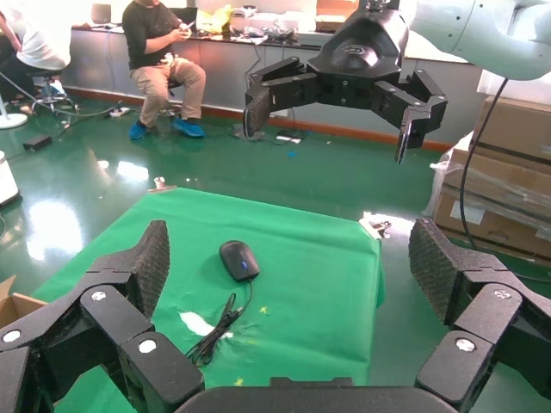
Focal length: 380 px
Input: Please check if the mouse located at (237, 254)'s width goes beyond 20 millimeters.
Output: Yep.
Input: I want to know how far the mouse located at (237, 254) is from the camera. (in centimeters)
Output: 74.1 centimeters.
